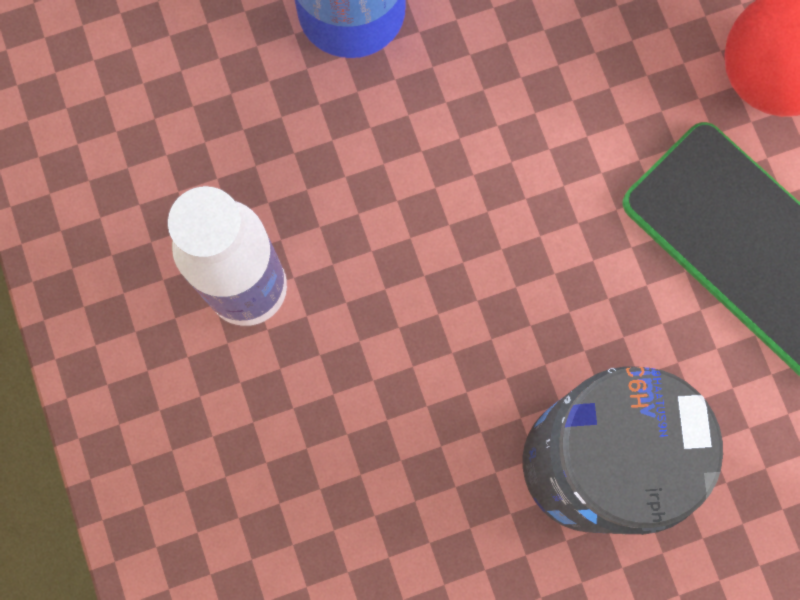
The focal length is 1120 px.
the jar at column 624, row 453 distance to camera: 44.1 centimetres.
the bottle at column 226, row 256 camera distance: 47.2 centimetres.
pixel column 470, row 195 depth from viewpoint: 60.1 centimetres.
pixel column 534, row 9 depth from viewpoint: 62.2 centimetres.
pixel column 85, row 232 distance from lens: 59.8 centimetres.
pixel column 69, row 430 distance to camera: 57.7 centimetres.
